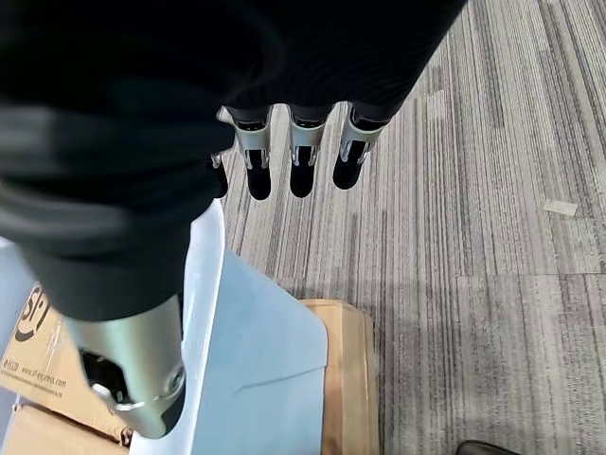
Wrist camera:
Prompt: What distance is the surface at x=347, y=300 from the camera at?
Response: around 61.3 centimeters

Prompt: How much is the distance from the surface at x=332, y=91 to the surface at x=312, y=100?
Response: around 0.7 centimeters

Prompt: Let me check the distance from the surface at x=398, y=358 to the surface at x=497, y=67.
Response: around 66.6 centimeters

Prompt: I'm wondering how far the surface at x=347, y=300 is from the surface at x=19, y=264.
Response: around 51.6 centimeters

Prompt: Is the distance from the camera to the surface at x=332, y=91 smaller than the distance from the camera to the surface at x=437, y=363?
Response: yes

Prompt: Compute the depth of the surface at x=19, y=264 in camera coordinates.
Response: around 33.7 centimeters

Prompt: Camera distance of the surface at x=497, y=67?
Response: around 66.3 centimeters

